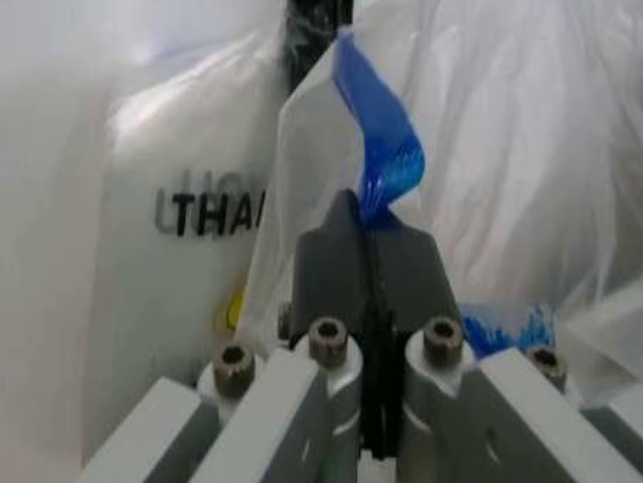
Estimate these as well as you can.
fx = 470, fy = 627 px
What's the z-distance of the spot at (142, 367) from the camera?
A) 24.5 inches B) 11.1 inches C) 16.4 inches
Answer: C
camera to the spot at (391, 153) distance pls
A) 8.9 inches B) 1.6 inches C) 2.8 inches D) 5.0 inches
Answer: D
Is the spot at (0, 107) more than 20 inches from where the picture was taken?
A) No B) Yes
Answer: A
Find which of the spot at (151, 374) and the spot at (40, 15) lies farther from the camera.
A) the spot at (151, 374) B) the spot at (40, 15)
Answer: A
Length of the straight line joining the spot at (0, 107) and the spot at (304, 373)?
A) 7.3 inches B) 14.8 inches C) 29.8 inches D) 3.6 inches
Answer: B
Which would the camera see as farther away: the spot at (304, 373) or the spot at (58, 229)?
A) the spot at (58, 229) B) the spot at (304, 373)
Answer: A
